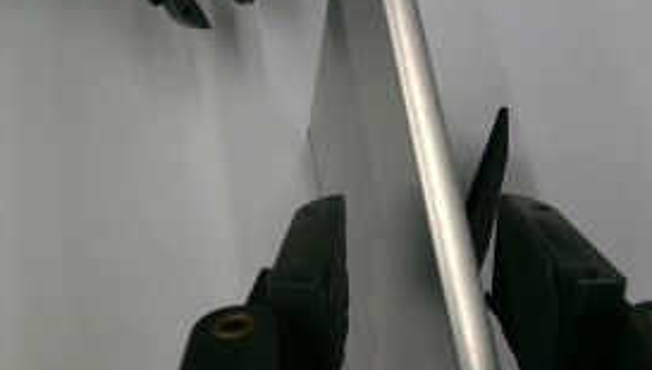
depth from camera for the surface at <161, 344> The surface at <161, 344> sits about 23.2 cm away.
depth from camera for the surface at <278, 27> The surface at <278, 27> sits about 26.4 cm away.
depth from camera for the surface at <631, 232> The surface at <631, 232> sits about 21.6 cm away.
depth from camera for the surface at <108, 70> The surface at <108, 70> sits about 27.0 cm away.
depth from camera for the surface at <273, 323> The surface at <273, 323> sits about 6.8 cm away.
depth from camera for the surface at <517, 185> The surface at <517, 185> sits about 22.8 cm away.
